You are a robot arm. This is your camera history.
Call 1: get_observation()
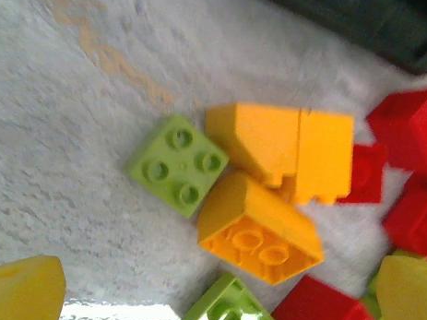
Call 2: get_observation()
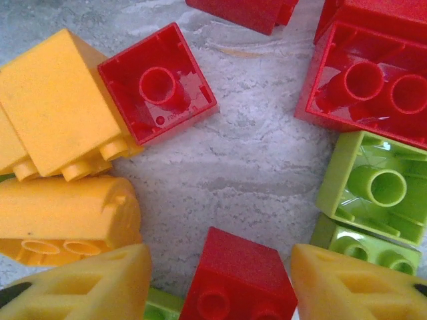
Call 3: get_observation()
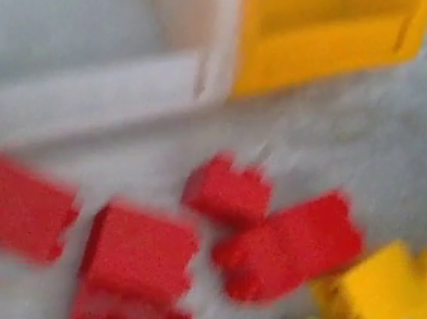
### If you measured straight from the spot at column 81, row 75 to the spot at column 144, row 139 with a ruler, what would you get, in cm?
Approx. 6.1 centimetres

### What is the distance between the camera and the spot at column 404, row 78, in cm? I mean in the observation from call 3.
Approx. 36.0 centimetres

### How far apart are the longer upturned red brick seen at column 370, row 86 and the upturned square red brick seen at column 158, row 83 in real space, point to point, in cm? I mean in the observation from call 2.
Approx. 7.5 centimetres

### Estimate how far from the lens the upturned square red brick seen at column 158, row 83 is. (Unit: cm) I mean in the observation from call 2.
Approx. 9.7 centimetres

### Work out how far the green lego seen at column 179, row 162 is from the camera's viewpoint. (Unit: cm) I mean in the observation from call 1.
Approx. 14.7 centimetres

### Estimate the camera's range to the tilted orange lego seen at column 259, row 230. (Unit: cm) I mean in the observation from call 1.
Approx. 15.5 centimetres

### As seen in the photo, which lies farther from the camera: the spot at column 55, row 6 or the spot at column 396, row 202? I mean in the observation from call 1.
The spot at column 396, row 202

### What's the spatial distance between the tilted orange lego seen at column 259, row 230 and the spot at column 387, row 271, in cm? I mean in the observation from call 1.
Approx. 7.0 centimetres

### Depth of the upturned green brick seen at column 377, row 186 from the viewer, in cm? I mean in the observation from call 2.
Approx. 9.7 centimetres

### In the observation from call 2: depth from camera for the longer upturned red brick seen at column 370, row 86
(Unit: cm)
Approx. 8.9 centimetres

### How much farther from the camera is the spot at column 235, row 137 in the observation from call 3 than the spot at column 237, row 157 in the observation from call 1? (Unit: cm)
14.7 centimetres

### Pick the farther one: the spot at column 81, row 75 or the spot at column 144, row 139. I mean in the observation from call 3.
The spot at column 144, row 139

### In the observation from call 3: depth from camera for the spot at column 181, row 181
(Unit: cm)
Approx. 29.0 centimetres

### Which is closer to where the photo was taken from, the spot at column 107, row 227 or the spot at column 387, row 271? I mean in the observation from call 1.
The spot at column 387, row 271

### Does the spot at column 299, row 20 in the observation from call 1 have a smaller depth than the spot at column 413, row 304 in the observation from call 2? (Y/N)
N

